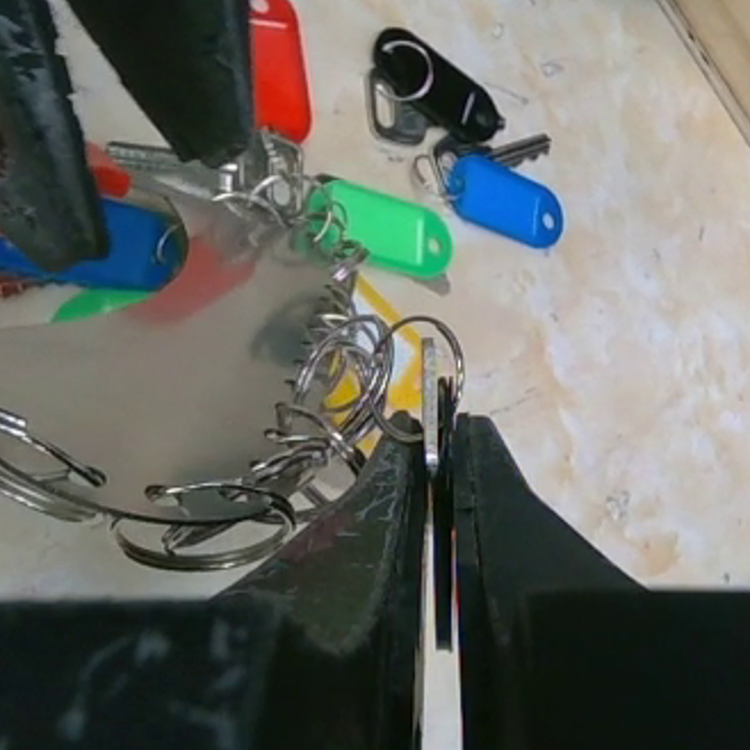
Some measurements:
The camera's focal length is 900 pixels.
Q1. If every pixel's y were replaced by height minus y, which side would the blue key at pixel [498, 199] land on, left or right?
A) right B) left
A1. A

Q2. Turning the picture 90 degrees anticlockwise into portrait, which half would hold the blue key at pixel [498, 199], the top or bottom?
A) bottom B) top
A2. B

Q3. Scanning this photo from bottom to top, which do you reach first, the black key tag at pixel [420, 80] or the blue key at pixel [498, 199]?
A) the black key tag B) the blue key
A3. B

